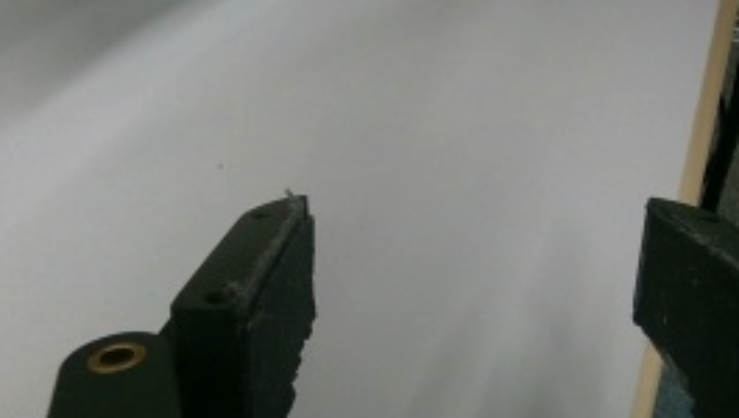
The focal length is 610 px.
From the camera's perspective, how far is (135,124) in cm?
20.1

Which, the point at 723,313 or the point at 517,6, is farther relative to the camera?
the point at 517,6

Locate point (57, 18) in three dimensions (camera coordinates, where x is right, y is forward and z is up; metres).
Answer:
(-0.118, 0.240, 0.073)

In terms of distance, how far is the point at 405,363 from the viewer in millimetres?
143

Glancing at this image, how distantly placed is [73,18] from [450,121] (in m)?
0.153

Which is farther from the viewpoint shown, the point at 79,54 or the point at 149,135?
the point at 79,54

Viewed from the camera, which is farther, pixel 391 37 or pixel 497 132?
pixel 391 37

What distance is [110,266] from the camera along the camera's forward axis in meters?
0.169

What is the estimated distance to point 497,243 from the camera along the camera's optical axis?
160 millimetres

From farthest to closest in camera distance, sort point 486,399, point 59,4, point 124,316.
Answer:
point 59,4, point 124,316, point 486,399

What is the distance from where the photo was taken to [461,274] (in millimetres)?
155

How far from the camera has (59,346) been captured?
0.156 metres

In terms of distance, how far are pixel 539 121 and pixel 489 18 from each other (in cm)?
5.3

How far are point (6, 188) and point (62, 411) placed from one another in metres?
0.152

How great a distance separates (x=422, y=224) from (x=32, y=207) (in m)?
0.114

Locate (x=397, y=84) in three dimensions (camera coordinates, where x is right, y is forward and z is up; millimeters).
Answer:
(10, 200, 41)

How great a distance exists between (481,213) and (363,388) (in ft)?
0.189

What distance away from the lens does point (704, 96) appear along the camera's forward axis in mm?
184

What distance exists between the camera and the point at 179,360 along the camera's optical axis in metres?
0.071

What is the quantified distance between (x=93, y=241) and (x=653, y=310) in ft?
0.481

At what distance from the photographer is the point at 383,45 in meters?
0.212

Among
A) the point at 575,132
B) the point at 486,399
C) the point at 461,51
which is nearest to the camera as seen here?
the point at 486,399

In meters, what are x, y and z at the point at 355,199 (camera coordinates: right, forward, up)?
(-0.003, 0.174, 0.003)
